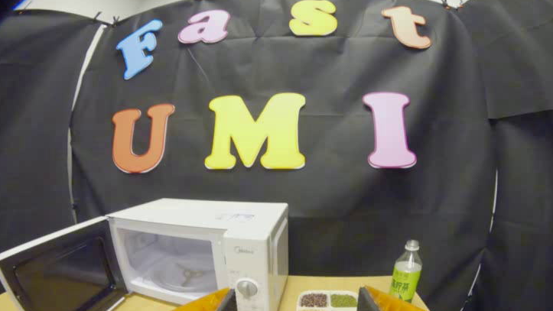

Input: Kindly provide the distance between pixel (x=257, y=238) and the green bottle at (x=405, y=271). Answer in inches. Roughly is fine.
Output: ~13 inches
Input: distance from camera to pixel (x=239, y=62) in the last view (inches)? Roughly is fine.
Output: ~34 inches
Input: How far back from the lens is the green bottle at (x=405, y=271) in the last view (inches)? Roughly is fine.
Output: ~16 inches
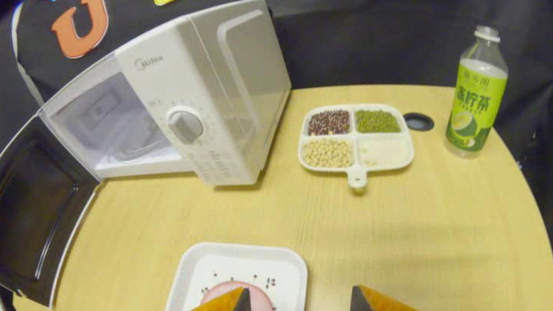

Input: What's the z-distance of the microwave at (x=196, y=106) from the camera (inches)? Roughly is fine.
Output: ~9 inches
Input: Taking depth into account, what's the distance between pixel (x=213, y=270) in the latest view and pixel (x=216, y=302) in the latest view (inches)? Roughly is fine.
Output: ~6 inches
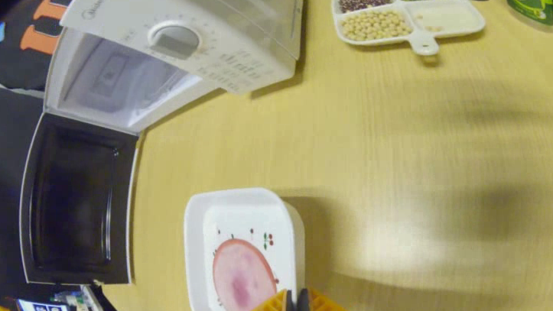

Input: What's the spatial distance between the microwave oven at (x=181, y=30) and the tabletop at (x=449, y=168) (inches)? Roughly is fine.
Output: ~9 inches
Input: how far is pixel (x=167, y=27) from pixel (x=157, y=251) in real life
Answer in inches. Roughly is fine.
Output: ~15 inches
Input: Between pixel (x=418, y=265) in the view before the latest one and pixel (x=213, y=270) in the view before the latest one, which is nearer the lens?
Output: Pixel (x=418, y=265) in the view before the latest one
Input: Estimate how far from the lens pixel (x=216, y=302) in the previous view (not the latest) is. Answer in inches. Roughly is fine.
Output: ~4 inches
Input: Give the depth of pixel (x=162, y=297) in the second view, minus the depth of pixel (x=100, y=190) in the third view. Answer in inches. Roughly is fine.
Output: -7 inches
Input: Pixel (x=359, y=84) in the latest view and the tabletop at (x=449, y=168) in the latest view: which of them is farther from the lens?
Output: Pixel (x=359, y=84) in the latest view
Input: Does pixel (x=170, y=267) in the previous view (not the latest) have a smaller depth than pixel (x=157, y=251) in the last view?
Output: Yes
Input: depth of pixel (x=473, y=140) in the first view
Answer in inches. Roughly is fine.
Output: ~27 inches
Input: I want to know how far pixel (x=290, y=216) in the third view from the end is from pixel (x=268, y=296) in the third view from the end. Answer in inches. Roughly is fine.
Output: ~16 inches
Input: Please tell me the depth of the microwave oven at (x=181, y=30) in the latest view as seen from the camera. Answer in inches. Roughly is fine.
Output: ~6 inches
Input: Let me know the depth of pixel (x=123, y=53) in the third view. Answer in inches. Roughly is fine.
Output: ~18 inches
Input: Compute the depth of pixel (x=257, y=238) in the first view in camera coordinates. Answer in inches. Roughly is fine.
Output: ~16 inches
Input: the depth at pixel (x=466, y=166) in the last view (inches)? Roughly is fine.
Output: ~5 inches
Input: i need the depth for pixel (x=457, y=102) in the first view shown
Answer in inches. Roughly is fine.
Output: ~28 inches
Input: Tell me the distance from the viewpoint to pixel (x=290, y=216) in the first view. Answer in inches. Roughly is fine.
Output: ~31 inches
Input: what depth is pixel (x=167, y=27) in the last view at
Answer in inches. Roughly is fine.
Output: ~6 inches
